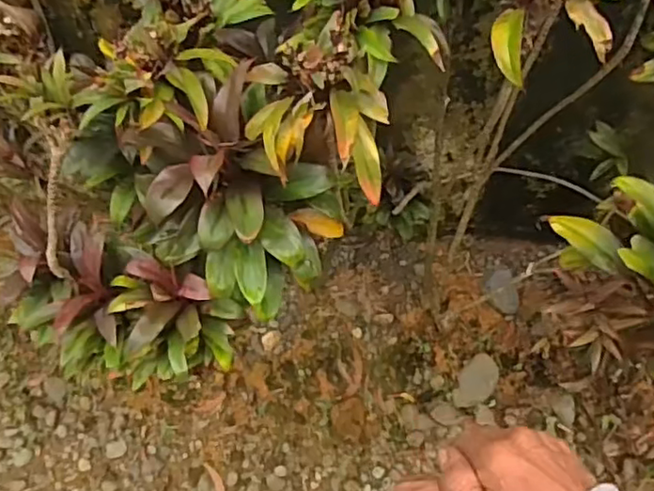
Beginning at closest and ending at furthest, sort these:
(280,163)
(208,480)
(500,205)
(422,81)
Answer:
(280,163) → (422,81) → (208,480) → (500,205)

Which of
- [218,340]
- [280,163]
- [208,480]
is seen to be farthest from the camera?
[208,480]

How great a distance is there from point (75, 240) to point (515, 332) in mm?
1029

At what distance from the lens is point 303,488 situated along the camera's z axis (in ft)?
4.387

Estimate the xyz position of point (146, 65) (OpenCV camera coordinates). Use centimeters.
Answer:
(-14.7, -14.6, 50.5)

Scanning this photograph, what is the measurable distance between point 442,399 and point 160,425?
63.3 cm

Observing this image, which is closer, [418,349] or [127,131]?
[127,131]

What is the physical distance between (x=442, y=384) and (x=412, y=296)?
8.84 inches

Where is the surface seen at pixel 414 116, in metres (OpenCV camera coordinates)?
(0.167, -0.245, 1.175)

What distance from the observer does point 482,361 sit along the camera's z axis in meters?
1.361

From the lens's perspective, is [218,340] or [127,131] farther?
[218,340]

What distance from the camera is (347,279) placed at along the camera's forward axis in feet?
4.986

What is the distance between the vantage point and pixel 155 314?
595 millimetres

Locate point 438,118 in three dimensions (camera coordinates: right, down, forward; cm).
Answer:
(20.8, -23.8, 115.9)

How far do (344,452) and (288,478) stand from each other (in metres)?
0.130

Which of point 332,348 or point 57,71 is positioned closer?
point 57,71

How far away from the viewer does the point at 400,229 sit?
1192mm

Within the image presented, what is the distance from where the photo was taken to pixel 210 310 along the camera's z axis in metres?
0.612

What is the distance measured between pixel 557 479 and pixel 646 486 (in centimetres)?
102.7

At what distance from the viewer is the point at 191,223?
50.6 cm

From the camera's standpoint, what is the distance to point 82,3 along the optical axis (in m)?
0.997

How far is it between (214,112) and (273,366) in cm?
101.0

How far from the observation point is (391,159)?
3.741 feet
